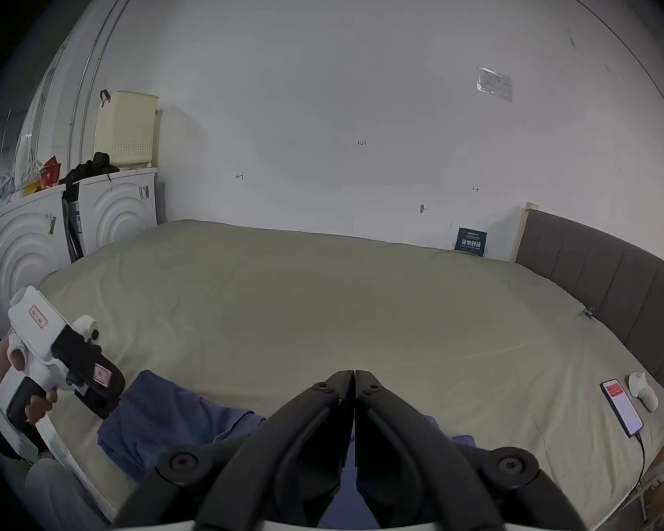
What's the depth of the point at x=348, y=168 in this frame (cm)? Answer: ~103.8 cm
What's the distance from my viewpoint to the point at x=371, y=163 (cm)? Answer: ~101.4 cm
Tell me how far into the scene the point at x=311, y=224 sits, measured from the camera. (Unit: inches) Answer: ~45.7 in
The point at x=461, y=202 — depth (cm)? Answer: ~100.3 cm
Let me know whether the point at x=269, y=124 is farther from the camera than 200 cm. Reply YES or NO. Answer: NO
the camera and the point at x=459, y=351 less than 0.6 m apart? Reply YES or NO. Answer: YES
